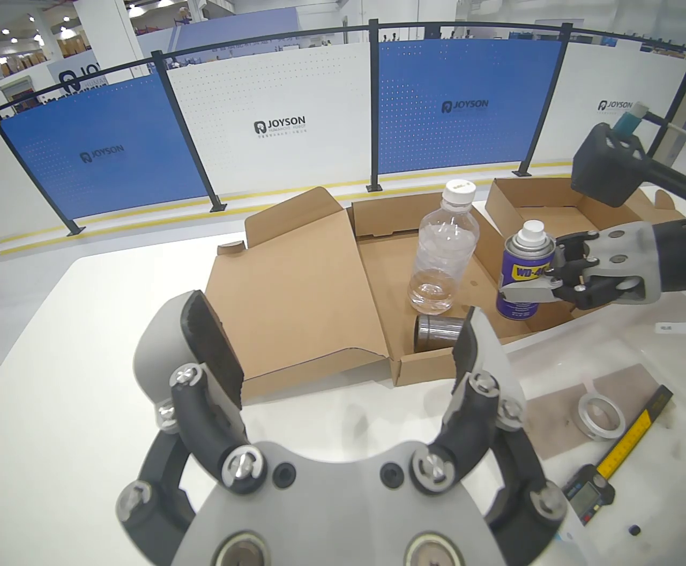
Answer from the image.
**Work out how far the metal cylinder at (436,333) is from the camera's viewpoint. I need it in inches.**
Approximately 11.6 in.

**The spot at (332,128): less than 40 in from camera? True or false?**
False

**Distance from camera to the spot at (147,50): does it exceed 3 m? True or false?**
False

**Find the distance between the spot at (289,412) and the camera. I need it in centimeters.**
That's 29.7 cm.

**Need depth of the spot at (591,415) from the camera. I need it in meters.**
That's 0.261 m.

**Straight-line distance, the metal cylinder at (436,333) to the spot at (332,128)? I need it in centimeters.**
I get 215.6 cm.

